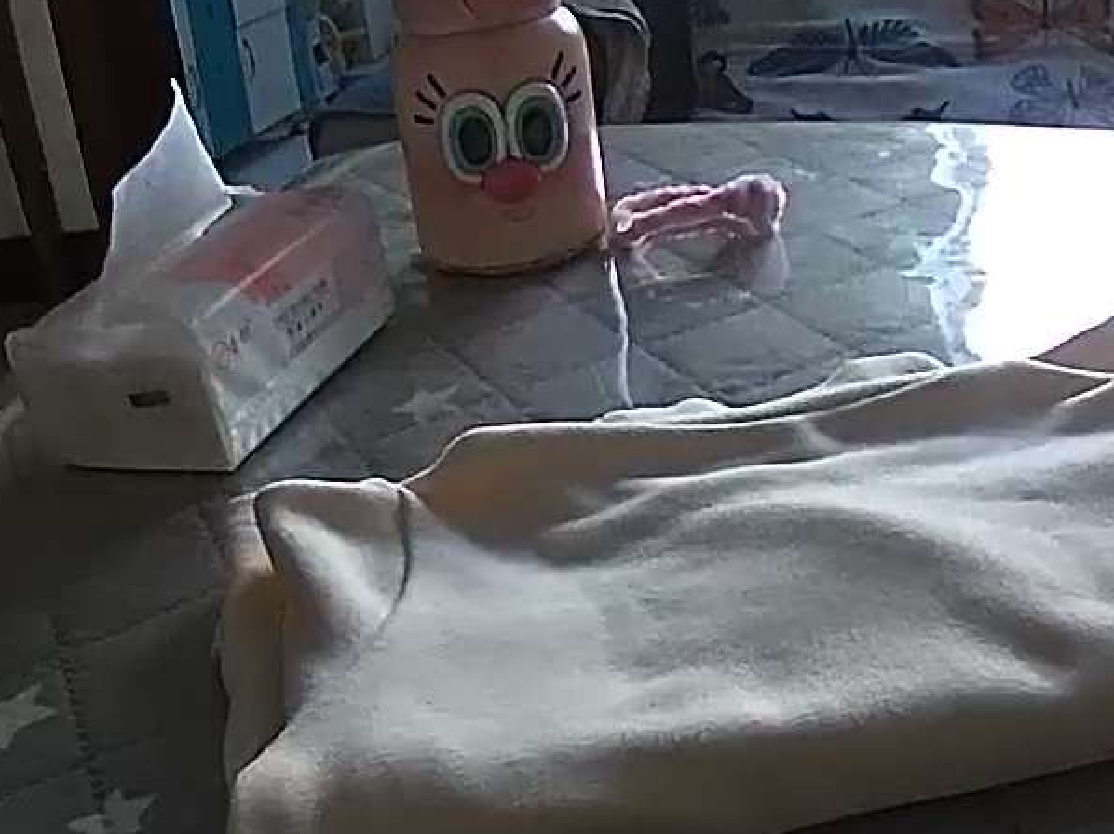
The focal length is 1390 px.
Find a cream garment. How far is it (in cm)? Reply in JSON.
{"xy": [557, 656], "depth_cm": 29.8}
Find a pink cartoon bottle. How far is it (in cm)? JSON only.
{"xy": [496, 77], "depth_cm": 51.4}
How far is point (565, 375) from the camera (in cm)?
47.3
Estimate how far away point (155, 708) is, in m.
0.333
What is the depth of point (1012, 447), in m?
0.367
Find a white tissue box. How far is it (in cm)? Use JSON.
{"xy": [176, 362], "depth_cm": 41.3}
